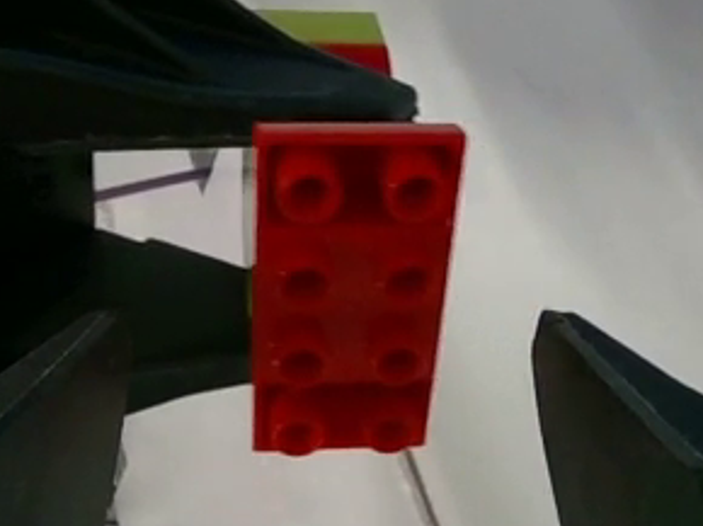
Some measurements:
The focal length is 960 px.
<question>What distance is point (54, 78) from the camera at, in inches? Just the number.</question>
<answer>6.0</answer>
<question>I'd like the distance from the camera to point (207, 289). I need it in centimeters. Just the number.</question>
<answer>21.3</answer>
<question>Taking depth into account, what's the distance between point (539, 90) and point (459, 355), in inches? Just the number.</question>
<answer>4.6</answer>
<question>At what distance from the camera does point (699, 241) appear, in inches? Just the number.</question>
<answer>10.6</answer>
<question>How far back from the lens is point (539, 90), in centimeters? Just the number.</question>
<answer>32.4</answer>
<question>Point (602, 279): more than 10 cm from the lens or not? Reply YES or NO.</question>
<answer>YES.</answer>
